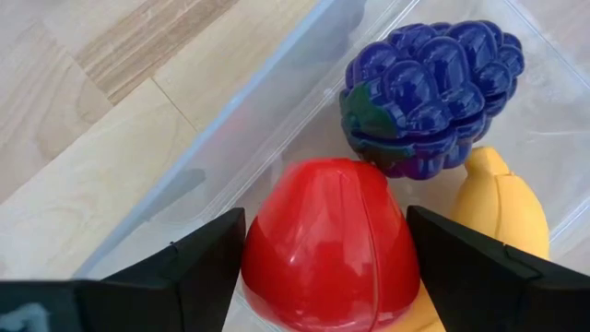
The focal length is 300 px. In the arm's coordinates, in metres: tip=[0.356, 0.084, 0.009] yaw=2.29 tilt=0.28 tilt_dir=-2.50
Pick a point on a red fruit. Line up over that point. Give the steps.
Red fruit: at (327, 248)
Spot straight below the gripper: (325, 218)
Offset right in the image ≈ -0.004 m
Offset up in the image ≈ 0.000 m
Image right, in the arm's axes = (cos(yaw), sin(yaw)) = (cos(2.29), sin(2.29)) = (-0.659, 0.752)
Image up, in the arm's axes = (-sin(yaw), cos(yaw)) = (-0.752, -0.659)
Move = offset right · image right + offset up · image up = -0.004 · (-0.659, 0.752) + 0.000 · (-0.752, -0.659) = (0.003, -0.003) m
New position = tip + move = (0.356, 0.084) + (0.003, -0.003) = (0.359, 0.081) m
Distance to move = √(0.003² + (-0.003)²) = 0.004 m
Lined up before the move (within 0.02 m)? 0.004 < 0.02, so yes
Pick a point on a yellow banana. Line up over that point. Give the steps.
Yellow banana: at (502, 212)
Spot straight below the gripper: (325, 218)
Offset right in the image ≈ 0.056 m
Offset up in the image ≈ 0.005 m
Image right, in the arm's axes = (cos(yaw), sin(yaw)) = (cos(2.29), sin(2.29)) = (-0.659, 0.752)
Image up, in the arm's axes = (-sin(yaw), cos(yaw)) = (-0.752, -0.659)
Move = offset right · image right + offset up · image up = 0.056 · (-0.659, 0.752) + 0.005 · (-0.752, -0.659) = (-0.041, 0.039) m
New position = tip + move = (0.356, 0.084) + (-0.041, 0.039) = (0.315, 0.123) m
Distance to move = √((-0.041)² + 0.039²) = 0.057 m
Lined up before the move (within 0.02 m)? 0.057 ≥ 0.02, so no
